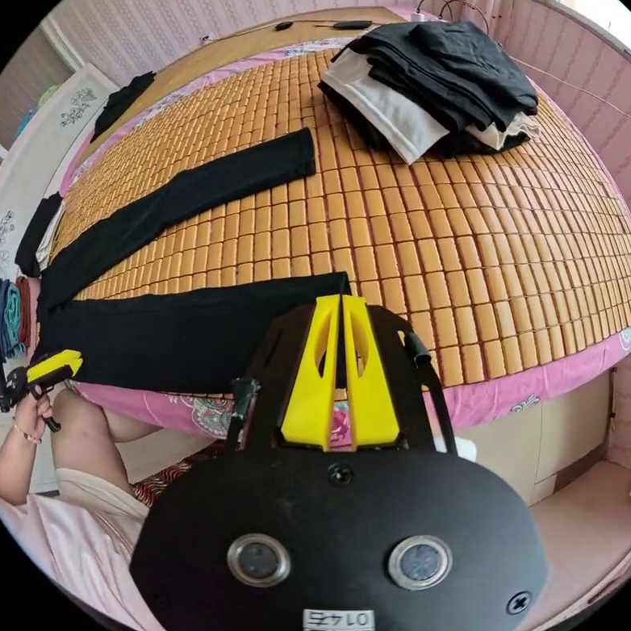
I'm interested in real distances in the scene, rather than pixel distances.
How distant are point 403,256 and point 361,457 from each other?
0.224 m

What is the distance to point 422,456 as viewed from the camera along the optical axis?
1.85 inches

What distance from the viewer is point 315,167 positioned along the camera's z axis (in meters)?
0.273

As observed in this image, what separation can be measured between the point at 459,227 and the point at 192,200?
1.276ft

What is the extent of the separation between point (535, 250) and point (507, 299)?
0.297 ft

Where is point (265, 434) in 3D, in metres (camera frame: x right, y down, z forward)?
(-0.015, 0.035, 0.061)

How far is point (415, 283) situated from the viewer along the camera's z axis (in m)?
0.224

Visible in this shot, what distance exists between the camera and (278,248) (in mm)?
265

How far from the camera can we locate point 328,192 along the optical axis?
26.3cm

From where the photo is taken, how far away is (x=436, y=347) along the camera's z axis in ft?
0.686

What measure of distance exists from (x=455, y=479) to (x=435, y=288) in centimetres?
21.2

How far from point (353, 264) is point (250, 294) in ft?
0.403

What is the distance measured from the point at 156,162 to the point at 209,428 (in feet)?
1.870

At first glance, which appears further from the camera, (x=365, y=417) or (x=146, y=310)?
(x=146, y=310)

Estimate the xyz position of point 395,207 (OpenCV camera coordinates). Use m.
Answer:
(0.095, -0.130, 0.242)

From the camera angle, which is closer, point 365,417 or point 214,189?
point 365,417

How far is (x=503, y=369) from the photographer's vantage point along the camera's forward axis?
185mm

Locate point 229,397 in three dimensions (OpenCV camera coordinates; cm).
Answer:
(-10.3, 9.7, 25.2)

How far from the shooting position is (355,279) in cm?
24.0

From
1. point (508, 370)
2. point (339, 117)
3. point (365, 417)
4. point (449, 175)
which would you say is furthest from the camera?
point (339, 117)

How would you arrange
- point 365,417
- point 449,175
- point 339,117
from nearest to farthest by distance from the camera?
point 365,417 < point 449,175 < point 339,117

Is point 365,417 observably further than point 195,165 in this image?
No

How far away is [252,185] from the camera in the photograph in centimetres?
28.3
